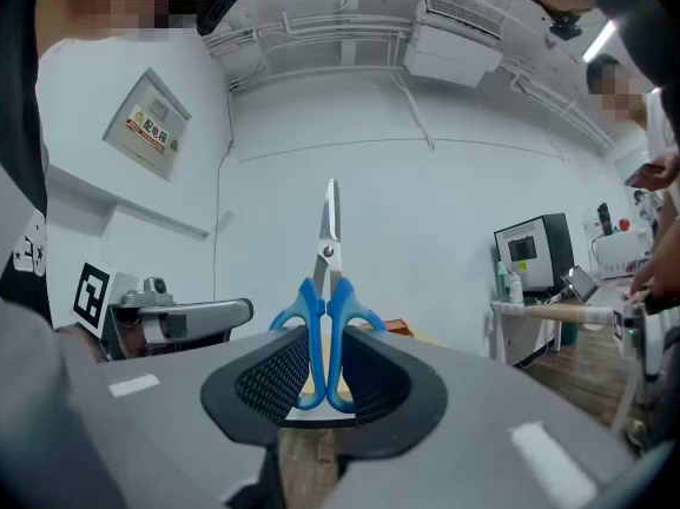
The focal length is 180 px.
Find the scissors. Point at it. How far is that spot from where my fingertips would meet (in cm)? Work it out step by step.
Where the fingertips would meet: pixel (315, 323), depth ≈ 10.7 cm
Scissors: pixel (309, 308), depth ≈ 11.1 cm
Ahead = object depth − fingertip depth = 11.1 − 10.7 = 0.4 cm
Right of the fingertips ≈ -0.4 cm
Down from the fingertips ≈ -0.9 cm
Total distance = √(ahead² + right² + down²) = √(0.4² + (-0.4)² + (-0.9)²) = 1.1 cm
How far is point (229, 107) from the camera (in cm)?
136.4
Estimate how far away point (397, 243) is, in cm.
116.5
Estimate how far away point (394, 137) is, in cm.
133.1
